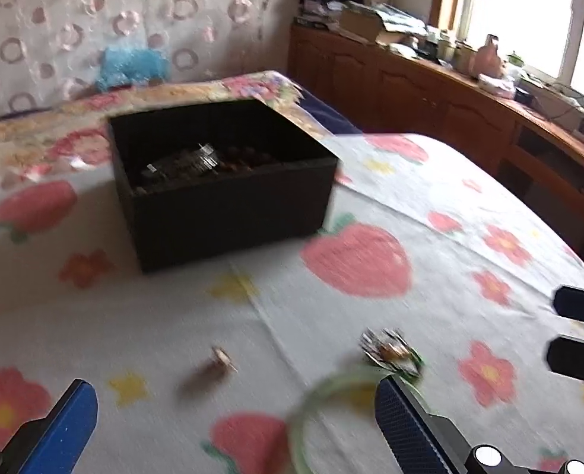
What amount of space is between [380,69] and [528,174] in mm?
838

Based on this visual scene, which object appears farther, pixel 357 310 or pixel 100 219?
pixel 100 219

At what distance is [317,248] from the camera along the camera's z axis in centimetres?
24.0

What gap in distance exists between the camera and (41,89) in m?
1.489

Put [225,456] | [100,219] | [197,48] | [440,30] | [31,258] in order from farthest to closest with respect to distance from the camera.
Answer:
[197,48], [440,30], [100,219], [31,258], [225,456]

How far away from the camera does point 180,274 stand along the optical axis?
0.664 feet

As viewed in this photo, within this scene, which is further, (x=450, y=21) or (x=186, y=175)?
(x=450, y=21)

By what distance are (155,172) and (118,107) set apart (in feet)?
3.531

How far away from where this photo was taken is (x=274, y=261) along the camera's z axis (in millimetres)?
223

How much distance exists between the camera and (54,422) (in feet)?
0.227

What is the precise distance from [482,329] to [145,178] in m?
0.246

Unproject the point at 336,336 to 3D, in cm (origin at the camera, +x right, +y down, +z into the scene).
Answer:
(2.4, 5.1, 18.6)

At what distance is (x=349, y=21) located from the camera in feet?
5.426

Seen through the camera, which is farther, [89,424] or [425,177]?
[425,177]

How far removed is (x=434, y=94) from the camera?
136.5cm

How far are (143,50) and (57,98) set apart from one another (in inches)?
21.19

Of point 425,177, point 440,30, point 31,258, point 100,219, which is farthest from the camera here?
point 440,30

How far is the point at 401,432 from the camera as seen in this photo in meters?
0.089

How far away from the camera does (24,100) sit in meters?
1.460

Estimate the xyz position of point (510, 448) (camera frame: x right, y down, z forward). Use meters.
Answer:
(0.121, 0.103, 0.143)

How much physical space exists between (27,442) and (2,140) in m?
1.248

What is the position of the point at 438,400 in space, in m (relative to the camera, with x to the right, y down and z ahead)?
(0.078, 0.080, 0.163)

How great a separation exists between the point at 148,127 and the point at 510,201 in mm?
377
